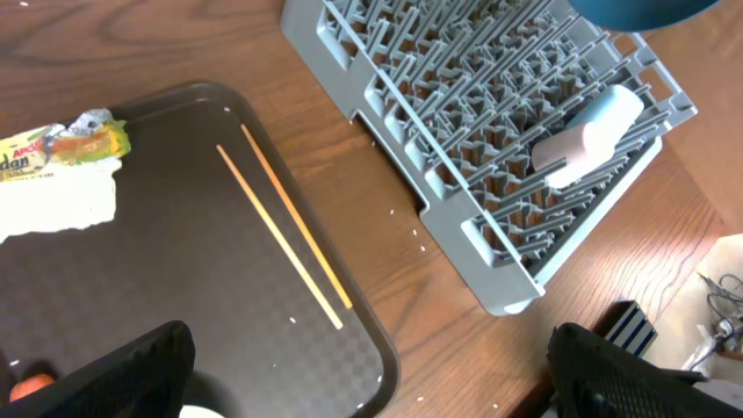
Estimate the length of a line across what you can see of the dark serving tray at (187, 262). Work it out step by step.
Actual size ≈ 31.2 cm
Edge pixels: (199, 84), (199, 375)
Size in the image = 375 − 84 = 291 px
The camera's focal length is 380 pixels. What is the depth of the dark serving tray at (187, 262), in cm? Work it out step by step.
Depth = focal length × actual size ÷ size in the image = 380 × 31.2 ÷ 291 = 40.7 cm
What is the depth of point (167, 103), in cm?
41.2
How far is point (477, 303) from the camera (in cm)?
48.0
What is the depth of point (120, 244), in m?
0.358
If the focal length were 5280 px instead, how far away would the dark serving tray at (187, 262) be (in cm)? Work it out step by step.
Depth = focal length × actual size ÷ size in the image = 5280 × 31.2 ÷ 291 = 566.1 cm
